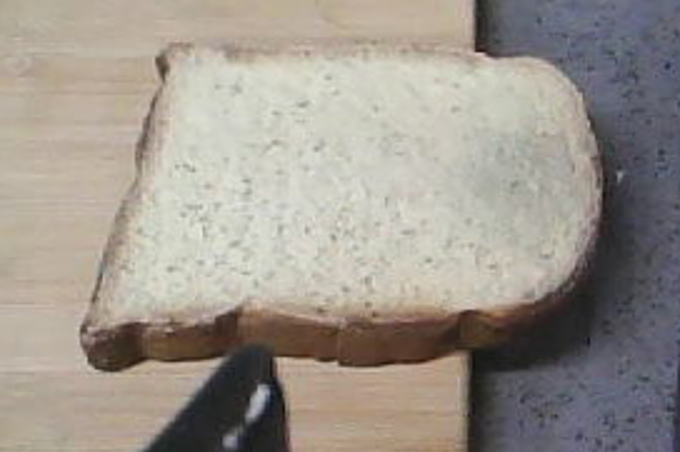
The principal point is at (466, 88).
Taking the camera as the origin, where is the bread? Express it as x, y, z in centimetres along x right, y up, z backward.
(-3.0, -3.4, -35.2)
